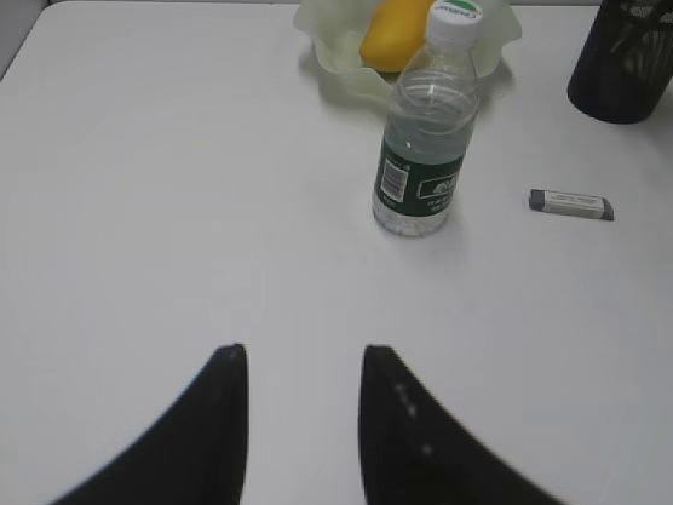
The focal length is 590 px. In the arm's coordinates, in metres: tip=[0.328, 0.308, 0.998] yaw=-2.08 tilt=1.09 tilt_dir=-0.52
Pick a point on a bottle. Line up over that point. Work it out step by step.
Bottle: pixel (432, 102)
Where the gripper would land: below the picture
Gap right in the picture ~ 0.087 m
Gap up in the picture ~ 0.254 m
Picture right, in the arm's axes = (cos(yaw), sin(yaw)) = (cos(-2.08), sin(-2.08)) = (-0.487, -0.873)
Picture up, in the arm's axes = (-sin(yaw), cos(yaw)) = (0.873, -0.487)
Move = gap right * picture right + gap up * picture up = 0.087 * (-0.487, -0.873) + 0.254 * (0.873, -0.487) = (0.179, -0.200) m
Target = tip + move = (0.328, 0.308) + (0.179, -0.200) = (0.507, 0.108) m
Distance to move = sqrt(0.179**2 + (-0.200)**2) = 0.268 m
Lined up already (within 0.02 m)? 0.268 >= 0.02, so no
